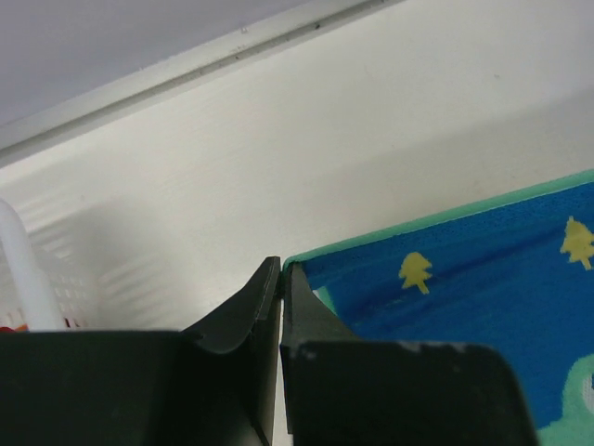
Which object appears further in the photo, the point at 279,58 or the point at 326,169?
the point at 279,58

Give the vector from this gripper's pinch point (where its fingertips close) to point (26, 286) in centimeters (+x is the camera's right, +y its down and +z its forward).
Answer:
(-13.8, 1.5, 4.3)

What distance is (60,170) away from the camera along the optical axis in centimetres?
30.9

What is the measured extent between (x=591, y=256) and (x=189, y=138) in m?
0.318

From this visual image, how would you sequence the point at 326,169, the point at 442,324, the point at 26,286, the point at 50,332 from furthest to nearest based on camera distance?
the point at 326,169, the point at 442,324, the point at 26,286, the point at 50,332

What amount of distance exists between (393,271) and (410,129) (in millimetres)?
113

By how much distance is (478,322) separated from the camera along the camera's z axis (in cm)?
26.0

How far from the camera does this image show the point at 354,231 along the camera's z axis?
0.914ft

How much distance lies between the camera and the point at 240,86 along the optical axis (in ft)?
1.009

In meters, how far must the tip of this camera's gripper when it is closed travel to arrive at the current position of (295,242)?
0.132

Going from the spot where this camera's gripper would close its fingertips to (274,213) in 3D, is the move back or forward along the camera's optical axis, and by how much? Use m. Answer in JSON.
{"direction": "forward", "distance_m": 0.137}

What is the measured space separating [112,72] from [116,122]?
4.6 cm

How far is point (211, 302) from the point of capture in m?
0.280

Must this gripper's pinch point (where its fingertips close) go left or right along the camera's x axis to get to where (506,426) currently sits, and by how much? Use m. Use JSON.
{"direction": "right", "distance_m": 0.022}

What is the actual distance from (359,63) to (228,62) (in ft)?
0.381

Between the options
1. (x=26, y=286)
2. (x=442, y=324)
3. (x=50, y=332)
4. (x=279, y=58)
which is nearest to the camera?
(x=50, y=332)

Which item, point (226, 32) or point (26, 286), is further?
point (226, 32)

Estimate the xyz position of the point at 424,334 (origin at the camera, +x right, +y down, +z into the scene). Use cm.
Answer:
(9.3, 7.7, 26.2)

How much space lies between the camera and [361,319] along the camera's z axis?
0.873 ft

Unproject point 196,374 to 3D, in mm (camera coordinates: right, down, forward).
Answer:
(-11, 17, 41)

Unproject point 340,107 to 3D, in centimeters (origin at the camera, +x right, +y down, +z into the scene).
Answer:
(3.7, -9.7, 29.6)

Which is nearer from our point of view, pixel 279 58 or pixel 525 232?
pixel 525 232

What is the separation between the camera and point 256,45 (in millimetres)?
329

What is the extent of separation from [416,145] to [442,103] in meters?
0.041

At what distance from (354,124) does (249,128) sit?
8.5 cm

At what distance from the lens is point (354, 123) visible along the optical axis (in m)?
0.292

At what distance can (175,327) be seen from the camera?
0.280 meters
